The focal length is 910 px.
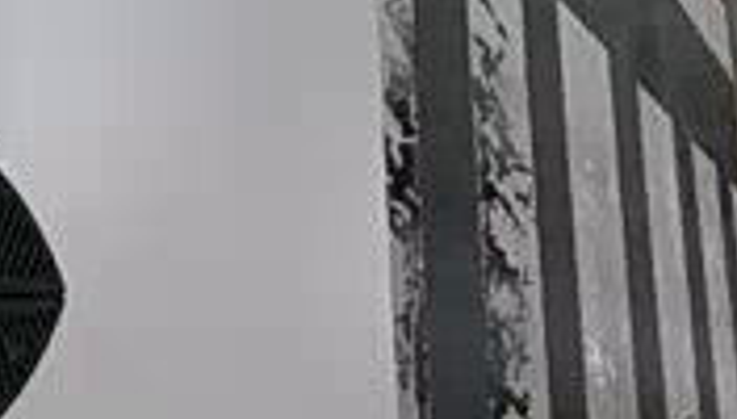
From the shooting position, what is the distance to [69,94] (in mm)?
373

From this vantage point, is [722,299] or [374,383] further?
[722,299]

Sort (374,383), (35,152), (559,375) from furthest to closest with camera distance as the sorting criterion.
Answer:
1. (559,375)
2. (374,383)
3. (35,152)

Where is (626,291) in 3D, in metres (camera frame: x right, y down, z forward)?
(0.979, 0.318, 3.502)

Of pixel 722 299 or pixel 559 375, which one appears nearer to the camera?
pixel 559 375

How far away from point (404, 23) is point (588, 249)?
129.0 cm

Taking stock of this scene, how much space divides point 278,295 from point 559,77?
9.593 feet

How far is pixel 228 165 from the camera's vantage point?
0.449m

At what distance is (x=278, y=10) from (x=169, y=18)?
0.301 ft

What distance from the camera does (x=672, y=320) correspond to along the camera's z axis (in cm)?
402.7

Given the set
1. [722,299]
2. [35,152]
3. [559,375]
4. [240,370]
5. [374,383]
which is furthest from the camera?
[722,299]

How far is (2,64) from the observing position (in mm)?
347

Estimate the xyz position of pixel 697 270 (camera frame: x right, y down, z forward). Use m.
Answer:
(1.609, 0.306, 4.522)

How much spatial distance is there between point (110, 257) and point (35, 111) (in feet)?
0.215

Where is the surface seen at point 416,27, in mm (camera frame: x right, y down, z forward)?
(118, -457, 2362)

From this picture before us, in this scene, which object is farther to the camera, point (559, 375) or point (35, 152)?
point (559, 375)

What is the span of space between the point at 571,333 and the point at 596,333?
0.249 metres

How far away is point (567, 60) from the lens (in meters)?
3.346

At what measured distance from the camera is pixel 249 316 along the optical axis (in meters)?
0.441

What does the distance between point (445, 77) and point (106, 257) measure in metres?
2.156

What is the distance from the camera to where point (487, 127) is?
103.78 inches

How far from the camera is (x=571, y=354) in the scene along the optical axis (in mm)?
2908

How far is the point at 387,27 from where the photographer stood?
2.226 metres
